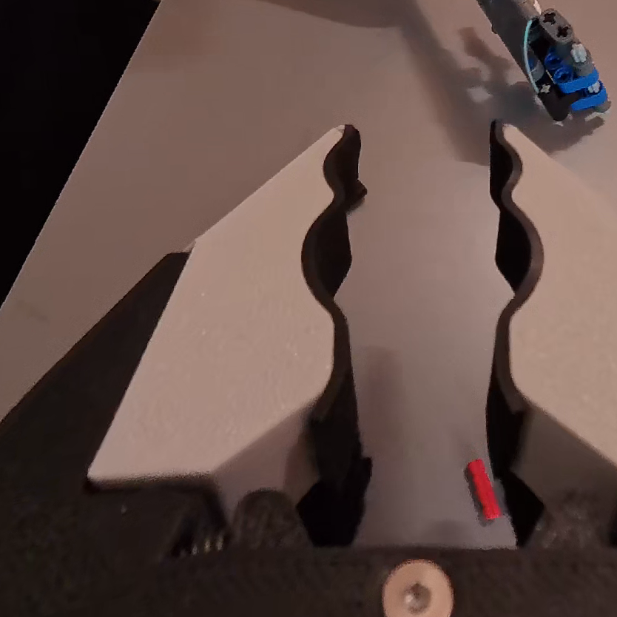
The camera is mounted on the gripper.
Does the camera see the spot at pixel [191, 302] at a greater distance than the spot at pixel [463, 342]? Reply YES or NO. NO.
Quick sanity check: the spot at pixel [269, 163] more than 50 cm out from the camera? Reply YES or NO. NO.
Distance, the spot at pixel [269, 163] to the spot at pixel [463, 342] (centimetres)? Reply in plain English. Roughly 9.7 cm.
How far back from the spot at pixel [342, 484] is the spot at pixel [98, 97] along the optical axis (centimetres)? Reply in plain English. Around 22.6 cm deeper.
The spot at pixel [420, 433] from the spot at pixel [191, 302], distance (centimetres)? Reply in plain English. I get 11.8 cm.
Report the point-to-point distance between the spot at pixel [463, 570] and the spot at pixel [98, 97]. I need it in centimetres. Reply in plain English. I get 42.0 cm.
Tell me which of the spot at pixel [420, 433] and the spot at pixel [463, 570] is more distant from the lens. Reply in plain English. The farther one is the spot at pixel [420, 433].
